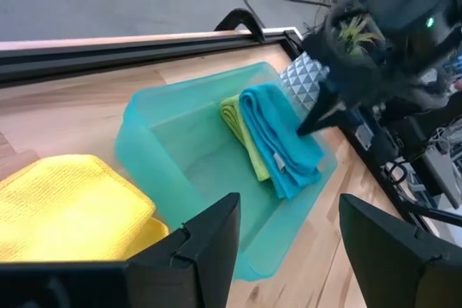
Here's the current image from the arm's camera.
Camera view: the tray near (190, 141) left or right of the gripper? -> left
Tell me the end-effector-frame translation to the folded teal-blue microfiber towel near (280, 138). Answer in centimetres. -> 0.9 right; 4.6 down; 25.3 forward
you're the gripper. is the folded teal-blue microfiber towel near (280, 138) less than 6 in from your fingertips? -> No.
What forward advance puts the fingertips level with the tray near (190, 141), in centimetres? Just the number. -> 20.7
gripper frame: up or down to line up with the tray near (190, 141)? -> down
